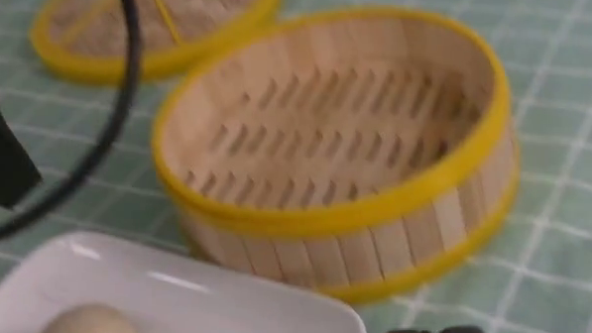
Prompt: Which sits closer to the camera, point (377, 118) or point (440, 205), in this frame?
Response: point (440, 205)

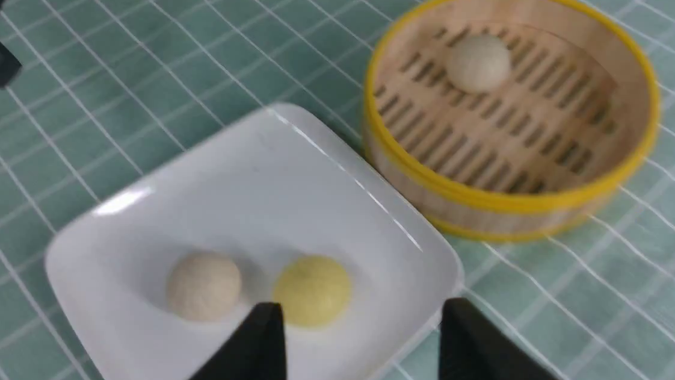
Prompt: Which sits closer to the camera, point (114, 154) or point (290, 333), in this frame?
Response: point (290, 333)

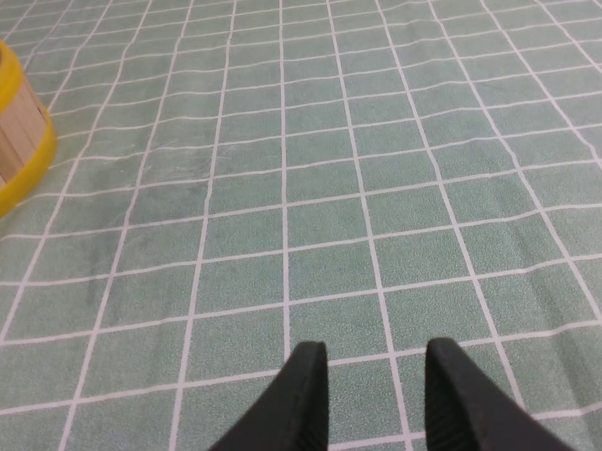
Prompt: Which sits closer to the camera, point (309, 425) or point (335, 59), in this frame?
Response: point (309, 425)

